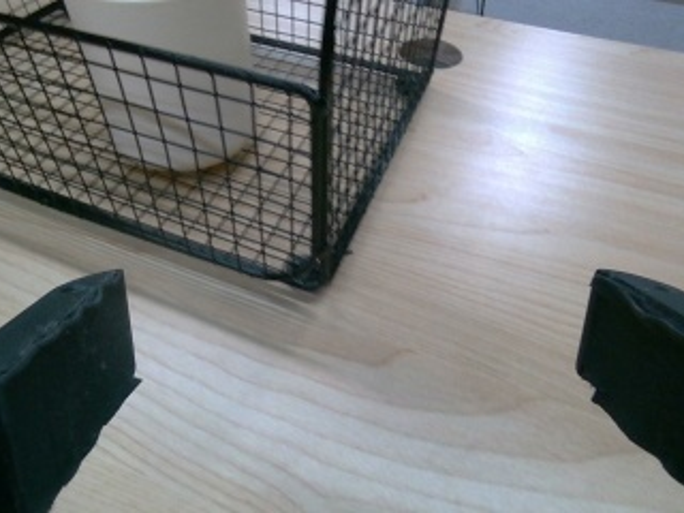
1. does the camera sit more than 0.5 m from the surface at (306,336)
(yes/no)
no
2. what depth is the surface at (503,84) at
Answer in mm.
336 mm
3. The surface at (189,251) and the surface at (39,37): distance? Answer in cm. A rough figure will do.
27 cm
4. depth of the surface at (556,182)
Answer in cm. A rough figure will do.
27 cm
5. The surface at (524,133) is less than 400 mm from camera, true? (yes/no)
yes
